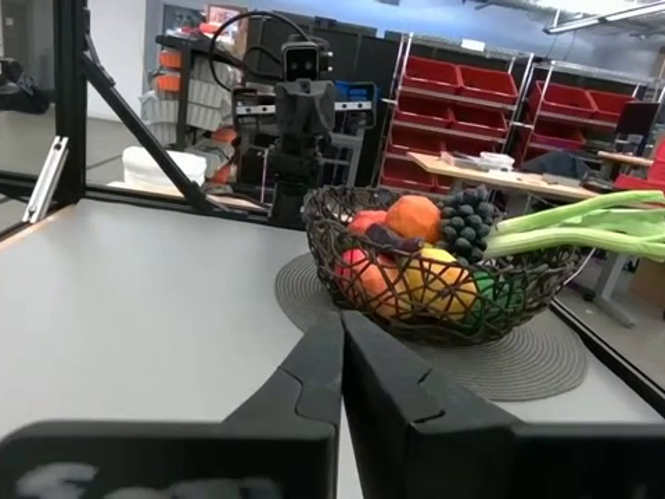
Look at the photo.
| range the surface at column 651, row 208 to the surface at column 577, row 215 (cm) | 8 |
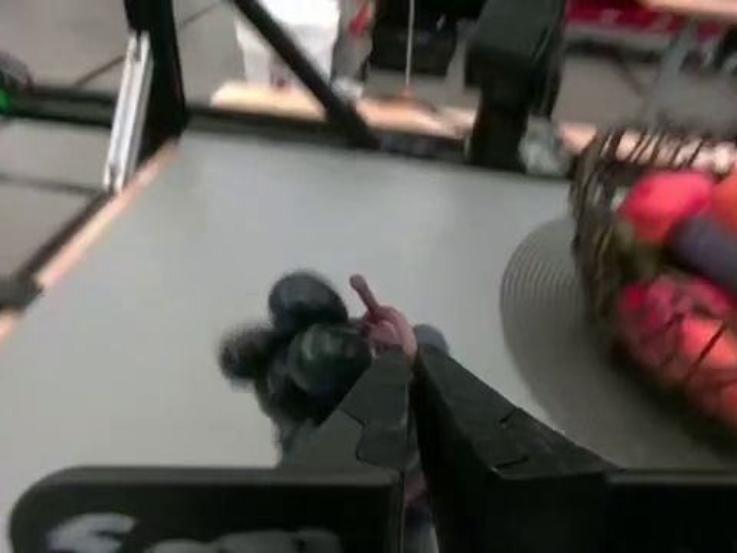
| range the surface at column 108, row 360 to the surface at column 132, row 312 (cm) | 4 |
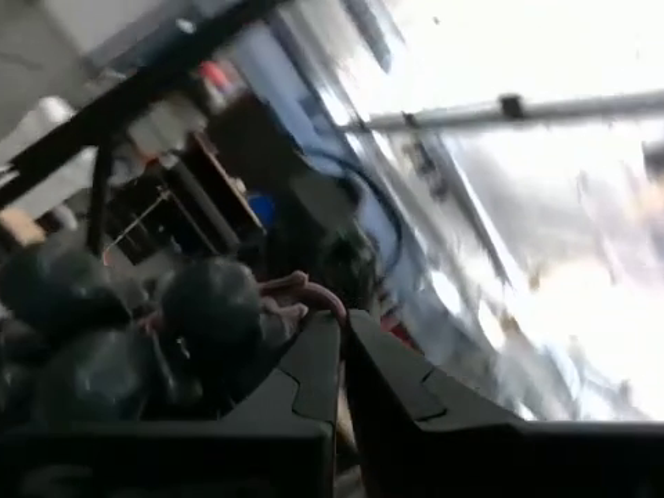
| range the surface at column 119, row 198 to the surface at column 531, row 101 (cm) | 298 |
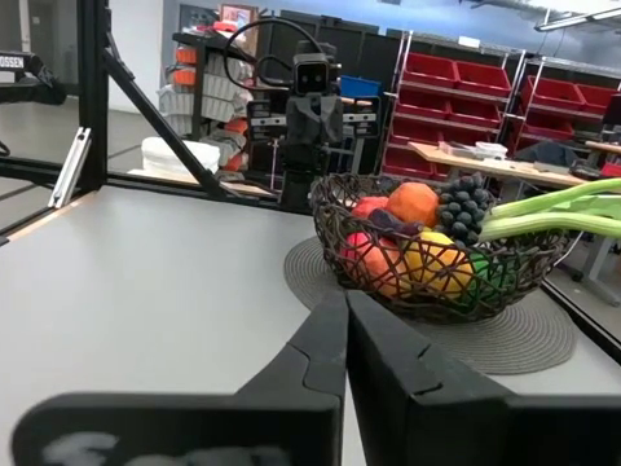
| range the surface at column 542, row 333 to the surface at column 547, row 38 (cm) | 513 |
